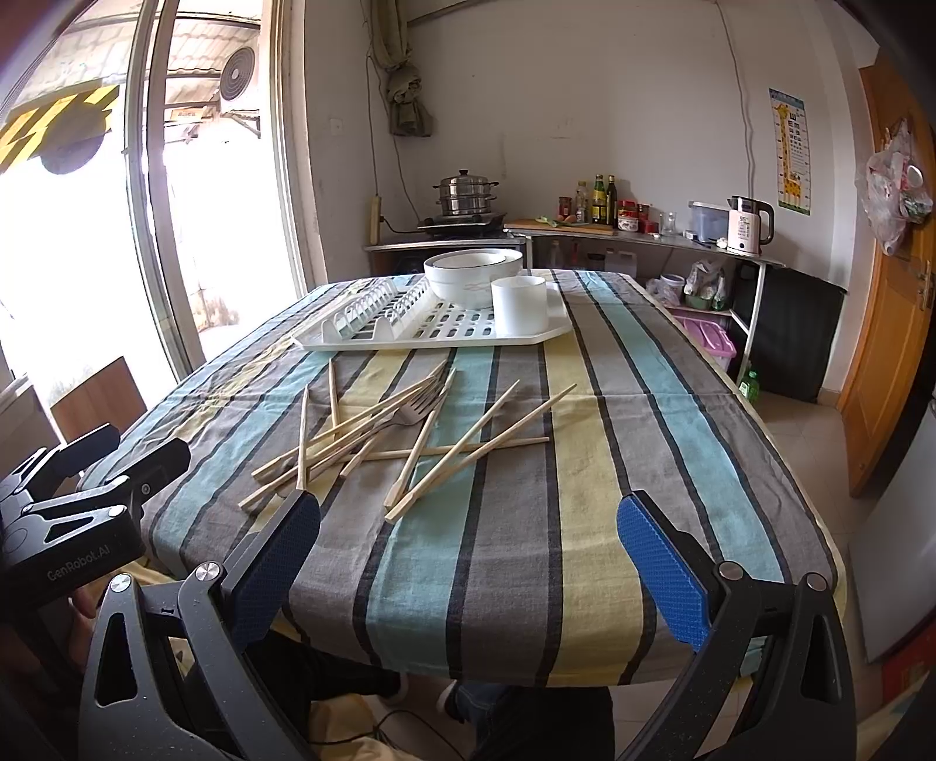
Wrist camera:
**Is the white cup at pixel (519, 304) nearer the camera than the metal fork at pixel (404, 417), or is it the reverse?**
the metal fork

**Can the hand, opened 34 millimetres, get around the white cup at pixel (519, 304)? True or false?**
false

